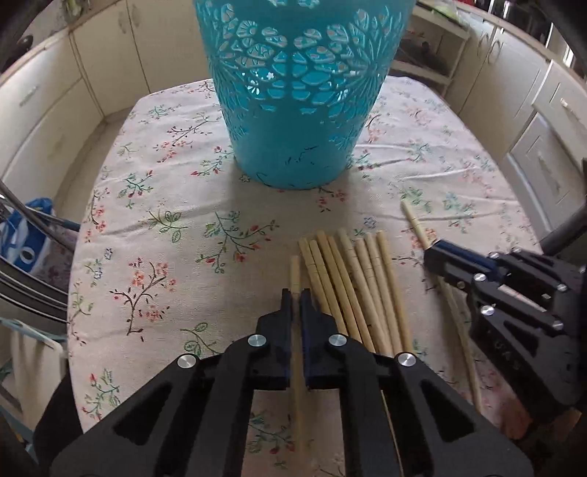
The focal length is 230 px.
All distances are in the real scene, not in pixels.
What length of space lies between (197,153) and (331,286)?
16.3cm

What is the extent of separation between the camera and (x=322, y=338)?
0.079 meters

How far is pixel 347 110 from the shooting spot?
4.28 inches

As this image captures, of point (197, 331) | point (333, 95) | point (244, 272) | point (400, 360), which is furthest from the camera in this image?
point (244, 272)

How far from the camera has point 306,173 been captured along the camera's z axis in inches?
6.04

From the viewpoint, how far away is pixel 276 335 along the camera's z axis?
0.268 ft

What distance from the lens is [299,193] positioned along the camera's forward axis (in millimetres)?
169

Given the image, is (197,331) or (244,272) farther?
(244,272)

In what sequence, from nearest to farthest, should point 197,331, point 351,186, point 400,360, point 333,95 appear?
point 400,360 < point 333,95 < point 197,331 < point 351,186

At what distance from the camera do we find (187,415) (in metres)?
0.043

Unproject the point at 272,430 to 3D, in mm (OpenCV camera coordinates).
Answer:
(-11, 108, 93)

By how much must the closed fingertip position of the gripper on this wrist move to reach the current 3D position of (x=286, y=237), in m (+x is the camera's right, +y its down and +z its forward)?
(-0.004, -0.035, 0.021)

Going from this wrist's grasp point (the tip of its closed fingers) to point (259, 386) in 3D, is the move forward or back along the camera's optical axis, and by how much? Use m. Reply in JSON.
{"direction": "back", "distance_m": 0.067}

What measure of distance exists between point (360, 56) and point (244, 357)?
0.132 m

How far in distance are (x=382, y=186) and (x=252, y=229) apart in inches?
4.45

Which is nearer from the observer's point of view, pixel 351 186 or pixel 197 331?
pixel 197 331

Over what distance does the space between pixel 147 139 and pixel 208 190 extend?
0.120 metres

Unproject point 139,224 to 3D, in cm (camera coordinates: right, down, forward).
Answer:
(-11.9, -1.1, 14.8)

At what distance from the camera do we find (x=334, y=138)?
0.128 meters

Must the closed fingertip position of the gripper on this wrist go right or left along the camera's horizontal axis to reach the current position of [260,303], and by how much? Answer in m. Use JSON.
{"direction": "left", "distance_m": 0.018}

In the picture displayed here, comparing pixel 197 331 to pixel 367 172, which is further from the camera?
pixel 367 172

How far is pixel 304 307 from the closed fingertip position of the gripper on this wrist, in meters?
0.026

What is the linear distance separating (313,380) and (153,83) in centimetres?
135.3

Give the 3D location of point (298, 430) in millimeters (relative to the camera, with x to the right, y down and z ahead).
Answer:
(3, 109, 94)

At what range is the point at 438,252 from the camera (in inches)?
5.14

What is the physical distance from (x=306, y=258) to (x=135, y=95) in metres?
1.362

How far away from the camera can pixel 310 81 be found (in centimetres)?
8.6
